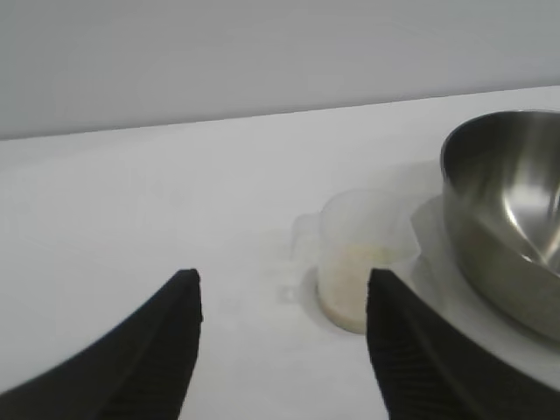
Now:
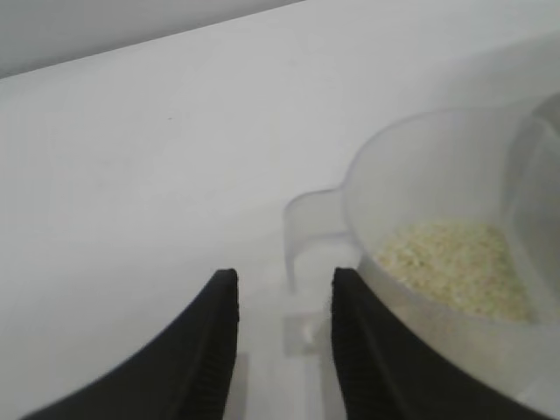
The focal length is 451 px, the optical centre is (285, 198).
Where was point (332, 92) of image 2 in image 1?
[316, 173]
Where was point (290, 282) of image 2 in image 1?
[283, 271]
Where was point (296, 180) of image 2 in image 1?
[290, 220]
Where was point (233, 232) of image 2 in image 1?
[252, 243]
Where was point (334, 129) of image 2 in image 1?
[315, 194]
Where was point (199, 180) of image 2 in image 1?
[233, 213]
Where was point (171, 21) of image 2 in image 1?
[216, 111]
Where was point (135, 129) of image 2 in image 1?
[192, 177]
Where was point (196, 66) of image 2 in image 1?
[231, 143]
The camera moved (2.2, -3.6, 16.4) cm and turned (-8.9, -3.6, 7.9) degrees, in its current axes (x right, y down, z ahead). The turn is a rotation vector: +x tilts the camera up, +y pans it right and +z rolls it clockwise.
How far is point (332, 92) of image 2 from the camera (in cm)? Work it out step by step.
Same point in image 1: (316, 173)
Lens distortion: small
Without the rotation = (316, 173) rotated by (8.9, 3.6, -7.9) degrees = (337, 95)
Shift in x = 337 - 332 = 5 px, too small to triangulate
Depth ≈ 28.5 cm
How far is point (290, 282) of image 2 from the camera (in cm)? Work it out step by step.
Same point in image 1: (283, 271)
Lens distortion: small
Without the rotation = (283, 271) rotated by (8.9, 3.6, -7.9) degrees = (316, 198)
Shift in y = 198 - 282 = -84 px
Pixels from centre = 198 - 198 = 0 px
Depth = (focal length × move down - pixels from centre × move ahead) / shift = (451 × (-3.6) - 0 × 16.4) / (-84) = (-1623.6 - 0) / (-84) = -1623.6 / (-84) = 19.3 cm
